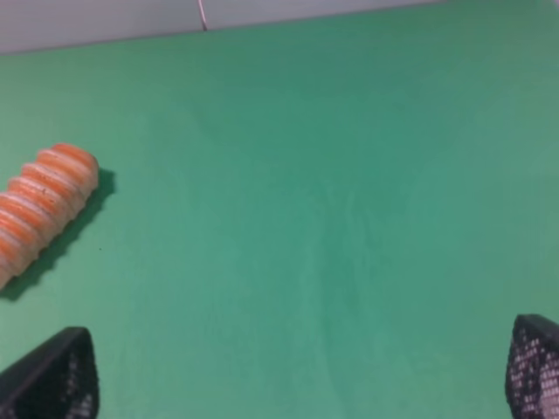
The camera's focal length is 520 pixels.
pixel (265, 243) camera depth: 16.8 inches.
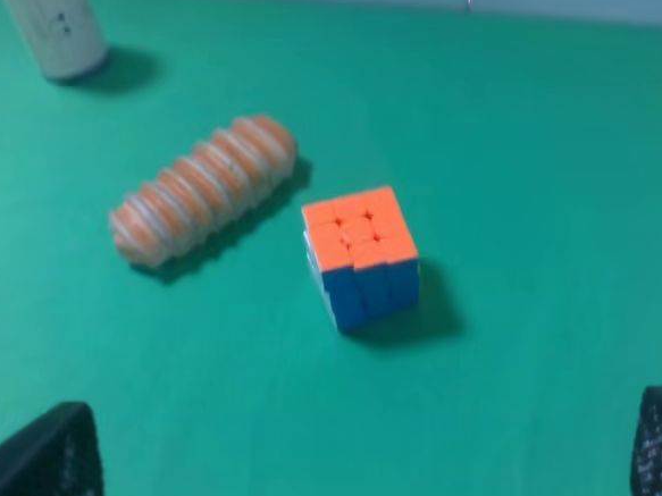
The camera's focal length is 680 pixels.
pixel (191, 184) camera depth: 17.9 inches.
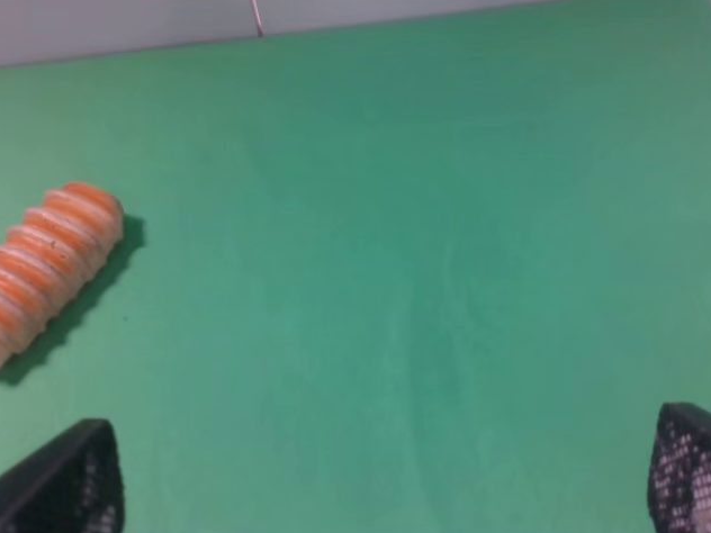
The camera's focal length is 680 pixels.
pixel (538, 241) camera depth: 17.7 inches.
